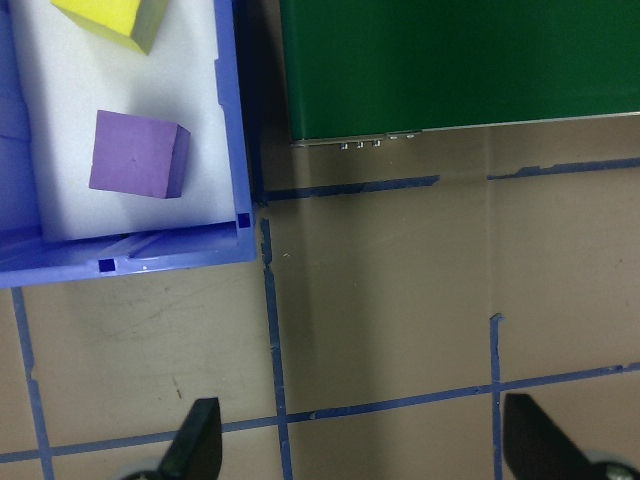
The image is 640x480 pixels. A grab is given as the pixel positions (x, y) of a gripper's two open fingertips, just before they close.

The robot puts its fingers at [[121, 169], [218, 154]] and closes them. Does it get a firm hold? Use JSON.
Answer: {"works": false, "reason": "finger_hits_object"}

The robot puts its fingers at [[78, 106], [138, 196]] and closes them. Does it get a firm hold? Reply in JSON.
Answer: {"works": false, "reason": "finger_hits_object"}

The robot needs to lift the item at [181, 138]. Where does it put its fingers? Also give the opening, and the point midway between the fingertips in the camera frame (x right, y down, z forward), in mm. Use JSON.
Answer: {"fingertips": [[145, 205], [147, 111]], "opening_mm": 78, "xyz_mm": [-148, -68, 385]}

